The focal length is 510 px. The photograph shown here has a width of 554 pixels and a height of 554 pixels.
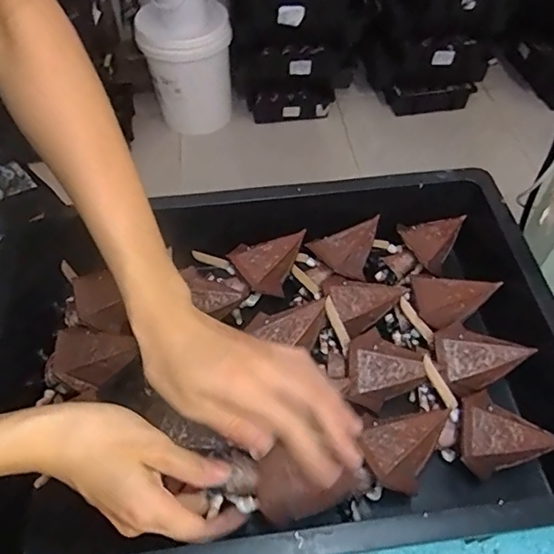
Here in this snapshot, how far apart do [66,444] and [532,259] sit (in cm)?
37.2

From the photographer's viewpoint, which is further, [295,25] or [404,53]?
[404,53]

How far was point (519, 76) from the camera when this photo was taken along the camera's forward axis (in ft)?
5.583

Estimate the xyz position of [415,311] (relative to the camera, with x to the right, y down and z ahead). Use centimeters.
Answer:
(12.3, 3.0, 44.6)

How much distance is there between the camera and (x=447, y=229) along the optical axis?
0.493m

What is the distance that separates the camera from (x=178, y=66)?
1.581 meters

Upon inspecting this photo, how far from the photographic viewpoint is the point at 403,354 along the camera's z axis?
41.2 cm

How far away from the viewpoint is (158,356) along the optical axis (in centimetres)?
33.7

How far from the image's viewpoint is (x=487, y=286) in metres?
0.440

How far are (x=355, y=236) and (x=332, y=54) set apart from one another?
4.428ft

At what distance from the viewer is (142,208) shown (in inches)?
13.99

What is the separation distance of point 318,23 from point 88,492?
62.55 inches

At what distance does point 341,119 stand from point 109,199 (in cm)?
154.8

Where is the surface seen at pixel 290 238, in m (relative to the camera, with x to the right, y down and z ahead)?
(0.014, -0.037, 0.485)

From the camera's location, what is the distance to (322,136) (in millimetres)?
1773

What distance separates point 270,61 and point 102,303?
142.0 cm

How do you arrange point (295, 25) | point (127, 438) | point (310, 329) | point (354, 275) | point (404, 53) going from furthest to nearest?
point (404, 53) > point (295, 25) > point (354, 275) > point (310, 329) > point (127, 438)

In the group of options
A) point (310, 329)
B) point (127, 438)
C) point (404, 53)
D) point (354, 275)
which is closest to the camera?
point (127, 438)

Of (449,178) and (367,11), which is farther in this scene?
(367,11)

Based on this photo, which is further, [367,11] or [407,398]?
[367,11]

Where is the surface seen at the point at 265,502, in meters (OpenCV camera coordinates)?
(-0.007, 0.148, 0.332)

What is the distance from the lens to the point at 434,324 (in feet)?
1.430

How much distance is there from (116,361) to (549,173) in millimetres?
376
